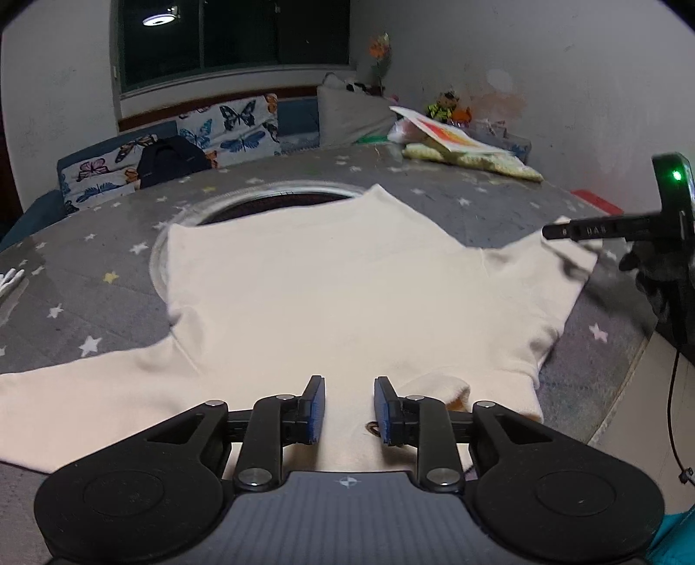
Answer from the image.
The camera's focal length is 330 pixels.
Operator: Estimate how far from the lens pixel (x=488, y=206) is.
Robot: It's roughly 42.9 cm from the lens.
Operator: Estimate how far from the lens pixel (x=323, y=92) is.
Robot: It's roughly 178.1 cm from the lens.
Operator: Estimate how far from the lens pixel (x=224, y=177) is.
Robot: It's roughly 51.8 cm from the lens.
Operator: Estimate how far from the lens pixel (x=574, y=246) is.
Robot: It's roughly 32.6 cm from the lens.
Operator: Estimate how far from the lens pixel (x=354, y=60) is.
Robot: It's roughly 236.5 cm from the lens.
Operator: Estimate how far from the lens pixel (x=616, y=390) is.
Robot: It's roughly 17.9 cm from the lens.
